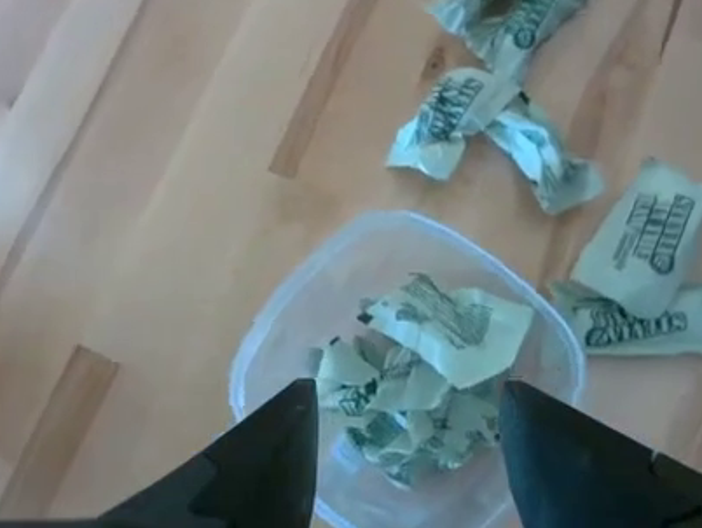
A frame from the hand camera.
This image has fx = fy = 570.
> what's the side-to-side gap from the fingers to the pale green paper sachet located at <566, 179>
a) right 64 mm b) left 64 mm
a
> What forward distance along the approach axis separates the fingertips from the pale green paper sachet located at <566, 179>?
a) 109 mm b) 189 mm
a
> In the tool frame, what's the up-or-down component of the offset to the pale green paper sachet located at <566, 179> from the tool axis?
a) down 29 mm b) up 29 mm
b
